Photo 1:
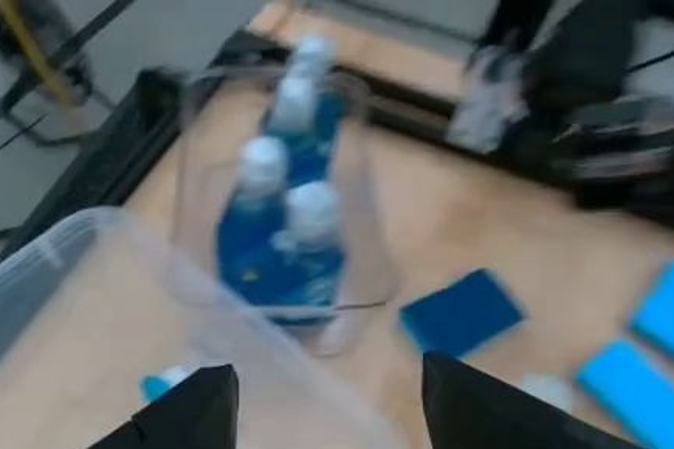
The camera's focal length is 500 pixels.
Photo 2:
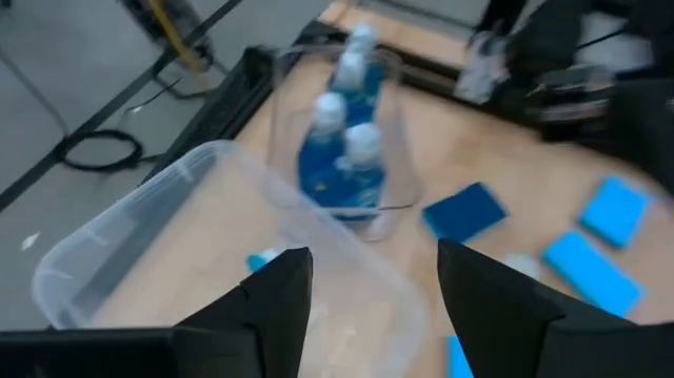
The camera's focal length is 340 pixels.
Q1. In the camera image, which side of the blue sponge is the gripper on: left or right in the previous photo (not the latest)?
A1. Left

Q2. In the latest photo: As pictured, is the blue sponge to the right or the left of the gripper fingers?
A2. Right

